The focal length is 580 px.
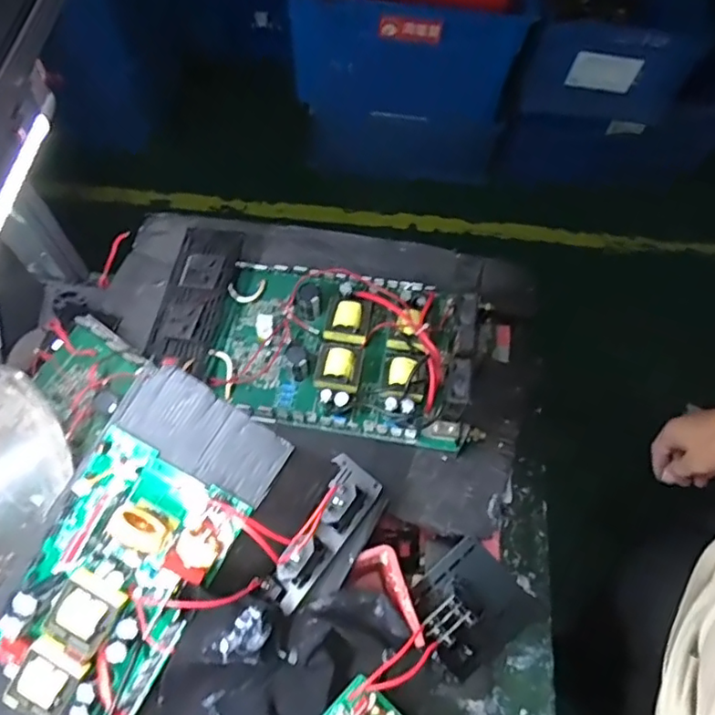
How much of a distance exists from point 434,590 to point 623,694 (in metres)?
0.271

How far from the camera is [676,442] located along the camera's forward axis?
60.4 cm

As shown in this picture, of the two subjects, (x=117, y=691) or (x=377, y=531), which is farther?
(x=377, y=531)

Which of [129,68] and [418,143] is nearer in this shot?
[418,143]

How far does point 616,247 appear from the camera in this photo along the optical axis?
1.792 m

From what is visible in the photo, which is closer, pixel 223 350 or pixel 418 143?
pixel 223 350

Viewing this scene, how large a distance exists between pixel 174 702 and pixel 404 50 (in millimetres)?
1607

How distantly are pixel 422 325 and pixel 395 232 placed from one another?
4.404 feet

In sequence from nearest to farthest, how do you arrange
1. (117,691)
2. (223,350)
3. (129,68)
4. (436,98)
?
(117,691), (223,350), (436,98), (129,68)

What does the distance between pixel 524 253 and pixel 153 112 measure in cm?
151.6

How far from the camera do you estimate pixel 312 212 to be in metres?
1.889

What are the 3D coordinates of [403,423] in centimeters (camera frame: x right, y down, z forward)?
(4.6, 6.5, 57.6)

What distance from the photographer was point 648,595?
0.641 meters

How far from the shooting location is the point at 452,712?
53.4 cm

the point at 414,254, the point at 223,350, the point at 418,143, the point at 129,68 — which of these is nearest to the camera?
the point at 223,350

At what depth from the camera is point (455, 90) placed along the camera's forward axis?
5.448ft

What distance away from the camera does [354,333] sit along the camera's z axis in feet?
2.014

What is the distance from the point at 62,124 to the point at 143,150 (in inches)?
11.23

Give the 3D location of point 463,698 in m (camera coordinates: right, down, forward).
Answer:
(0.098, 0.313, 0.536)

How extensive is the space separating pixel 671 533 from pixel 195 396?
21.26 inches

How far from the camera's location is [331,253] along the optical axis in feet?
2.237

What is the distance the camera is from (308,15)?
1583 millimetres

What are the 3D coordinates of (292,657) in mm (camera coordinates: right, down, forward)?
(-53, 245, 478)
